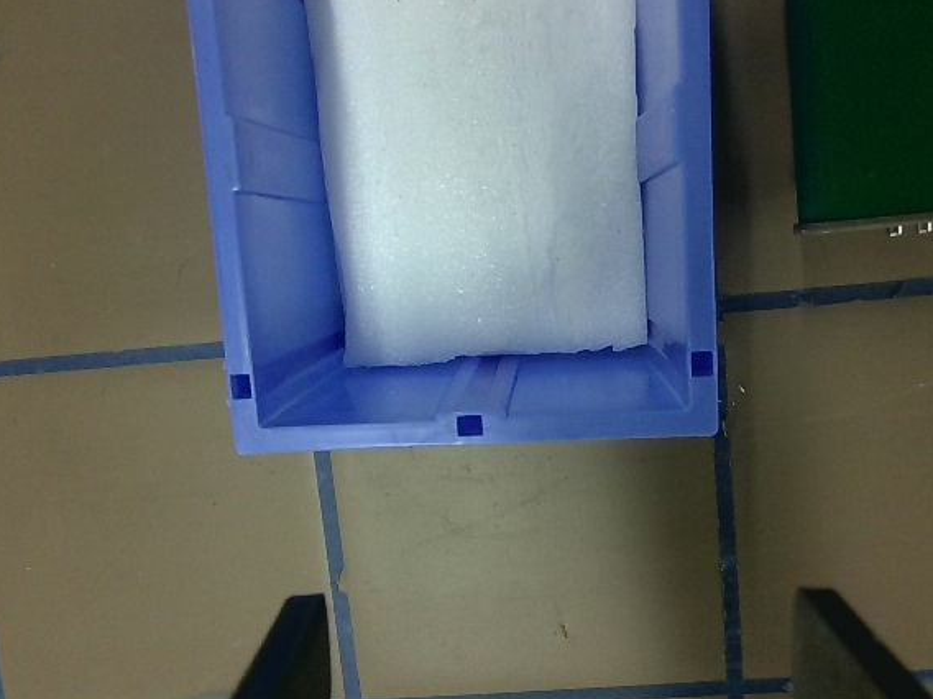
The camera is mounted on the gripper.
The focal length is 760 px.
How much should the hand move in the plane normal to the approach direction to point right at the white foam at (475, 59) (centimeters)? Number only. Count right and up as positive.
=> -2.5, 17.4
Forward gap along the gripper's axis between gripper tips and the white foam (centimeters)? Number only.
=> 25.5
